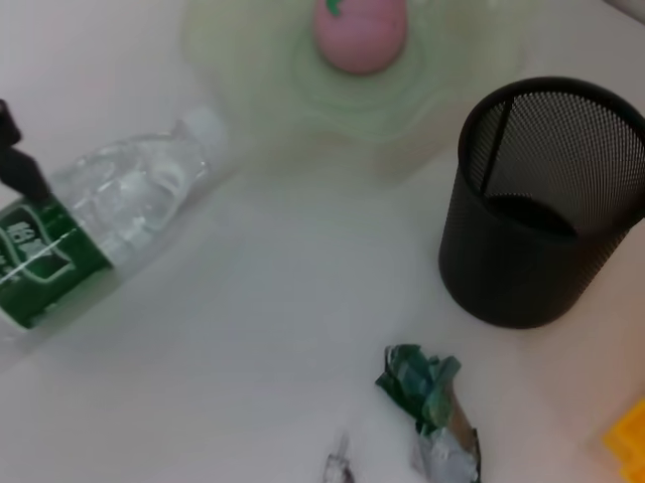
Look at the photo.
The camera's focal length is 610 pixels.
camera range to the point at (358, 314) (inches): 13
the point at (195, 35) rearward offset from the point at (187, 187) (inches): 3
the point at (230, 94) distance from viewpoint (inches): 16
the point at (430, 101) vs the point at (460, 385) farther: point at (430, 101)
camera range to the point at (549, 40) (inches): 16
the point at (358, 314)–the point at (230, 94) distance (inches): 7
